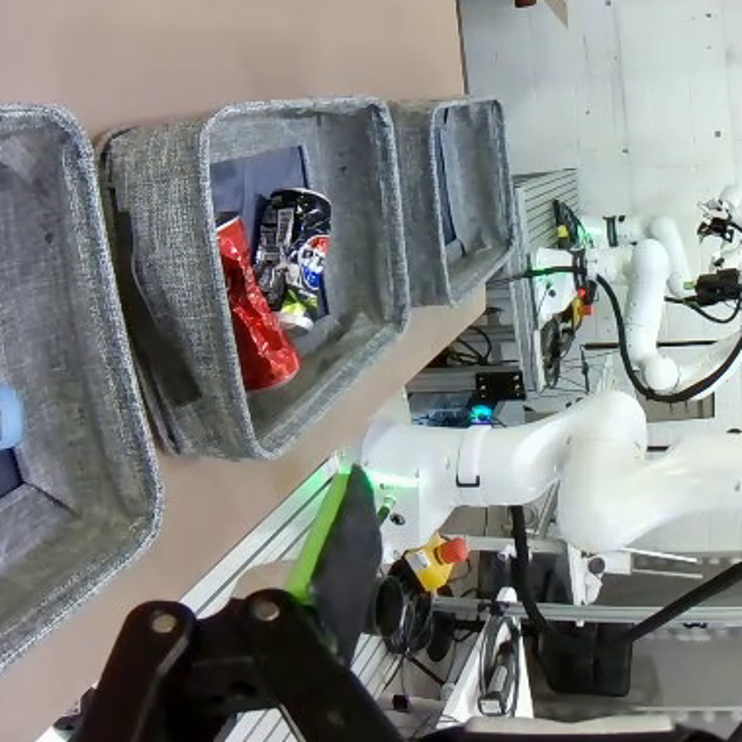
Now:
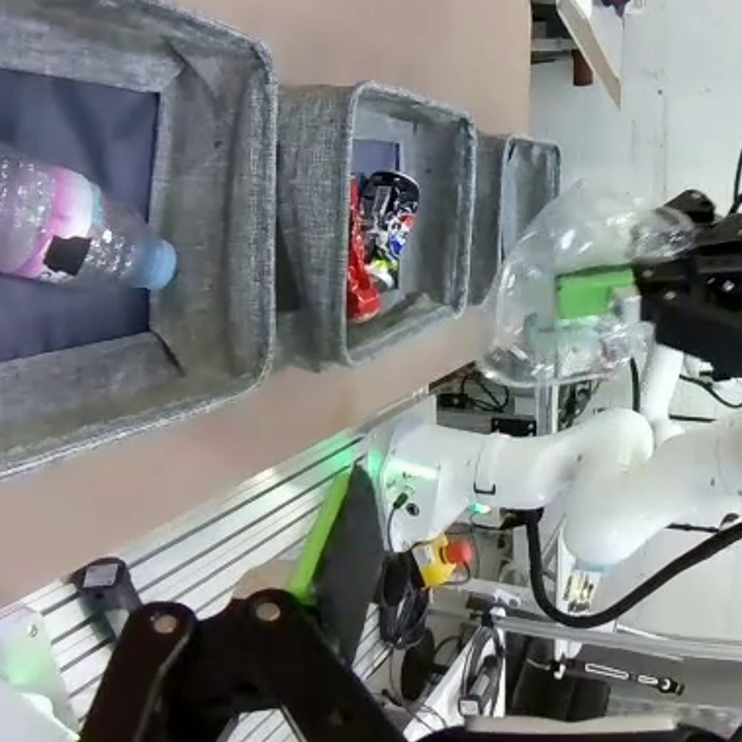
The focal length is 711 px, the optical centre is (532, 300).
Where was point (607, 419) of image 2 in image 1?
[596, 403]
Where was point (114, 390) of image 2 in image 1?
[2, 563]
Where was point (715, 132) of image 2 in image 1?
[670, 37]
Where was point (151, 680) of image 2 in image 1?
on the gripper
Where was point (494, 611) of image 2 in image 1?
[502, 596]
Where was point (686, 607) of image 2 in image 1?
[700, 523]
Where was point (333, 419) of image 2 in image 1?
[280, 487]
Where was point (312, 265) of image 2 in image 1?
[196, 353]
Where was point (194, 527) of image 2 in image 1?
hidden
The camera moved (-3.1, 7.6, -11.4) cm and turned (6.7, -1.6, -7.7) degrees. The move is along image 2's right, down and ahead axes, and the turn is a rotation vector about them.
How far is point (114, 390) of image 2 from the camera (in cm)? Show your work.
Match in image 1: (2, 563)
Lens distortion: too large to triangulate
Depth ≈ 38.1 cm
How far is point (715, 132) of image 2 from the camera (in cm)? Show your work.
Match in image 1: (670, 37)
Lens distortion: too large to triangulate
Depth ≈ 355.8 cm
